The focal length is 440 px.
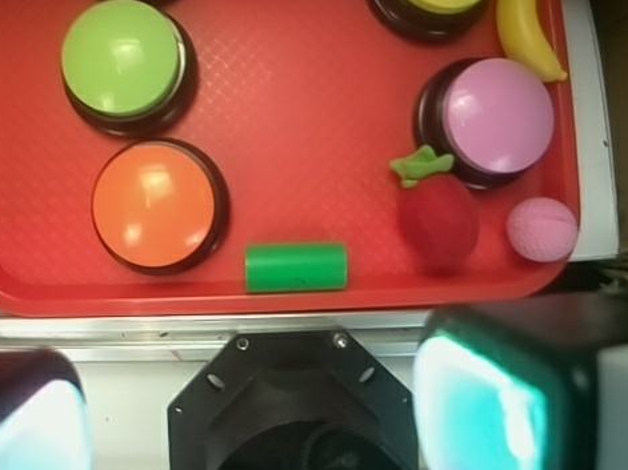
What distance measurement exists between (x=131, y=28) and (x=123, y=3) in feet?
0.059

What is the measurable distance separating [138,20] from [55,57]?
7.7cm

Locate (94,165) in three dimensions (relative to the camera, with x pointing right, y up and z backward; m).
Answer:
(-0.146, 0.046, -0.276)

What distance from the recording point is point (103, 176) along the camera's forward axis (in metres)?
0.246

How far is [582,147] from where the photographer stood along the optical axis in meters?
0.328

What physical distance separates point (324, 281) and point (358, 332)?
0.044m

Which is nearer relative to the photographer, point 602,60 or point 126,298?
point 126,298

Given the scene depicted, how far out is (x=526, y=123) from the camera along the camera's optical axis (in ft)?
0.915

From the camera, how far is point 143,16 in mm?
244

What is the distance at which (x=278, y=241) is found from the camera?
0.955 feet

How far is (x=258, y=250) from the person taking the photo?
266 millimetres

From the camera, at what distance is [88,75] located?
0.240 m

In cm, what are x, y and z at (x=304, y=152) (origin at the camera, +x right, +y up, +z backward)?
(-0.6, 5.5, -29.3)

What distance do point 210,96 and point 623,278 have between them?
0.303 metres

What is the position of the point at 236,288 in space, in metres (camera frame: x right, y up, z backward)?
(-0.049, -0.034, -0.281)

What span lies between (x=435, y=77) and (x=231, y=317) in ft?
0.672

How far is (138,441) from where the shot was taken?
0.921ft

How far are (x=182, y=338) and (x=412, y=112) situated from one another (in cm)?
21.5

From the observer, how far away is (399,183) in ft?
0.990

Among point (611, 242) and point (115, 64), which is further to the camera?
point (611, 242)
